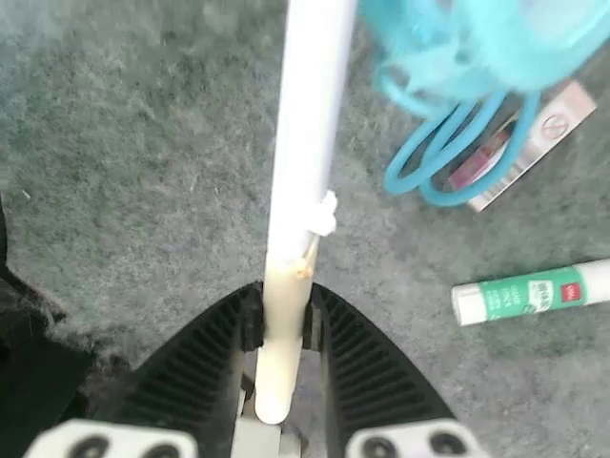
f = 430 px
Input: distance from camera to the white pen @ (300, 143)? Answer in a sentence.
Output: Seen from the camera, the white pen @ (300, 143) lies at a depth of 9.4 centimetres.
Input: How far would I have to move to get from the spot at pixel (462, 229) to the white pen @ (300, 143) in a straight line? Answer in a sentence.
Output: A straight line from the spot at pixel (462, 229) to the white pen @ (300, 143) would be 13.9 centimetres long.
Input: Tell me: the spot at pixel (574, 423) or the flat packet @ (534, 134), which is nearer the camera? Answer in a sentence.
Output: Of the spot at pixel (574, 423) and the flat packet @ (534, 134), the one in front from the camera's view is the flat packet @ (534, 134).
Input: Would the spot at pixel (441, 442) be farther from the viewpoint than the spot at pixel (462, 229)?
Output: no
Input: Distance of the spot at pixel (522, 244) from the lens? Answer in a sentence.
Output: Relative to the camera, the spot at pixel (522, 244) sits at a depth of 21.4 centimetres.
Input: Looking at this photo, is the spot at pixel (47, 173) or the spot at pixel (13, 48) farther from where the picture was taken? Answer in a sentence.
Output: Of the spot at pixel (47, 173) and the spot at pixel (13, 48), the more remote from the camera is the spot at pixel (47, 173).
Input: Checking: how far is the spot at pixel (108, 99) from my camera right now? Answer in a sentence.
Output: From the lens, the spot at pixel (108, 99) is about 18.3 centimetres away.
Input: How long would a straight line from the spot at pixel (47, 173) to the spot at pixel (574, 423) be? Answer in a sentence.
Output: As the crow flies, the spot at pixel (47, 173) to the spot at pixel (574, 423) is 33.4 centimetres.
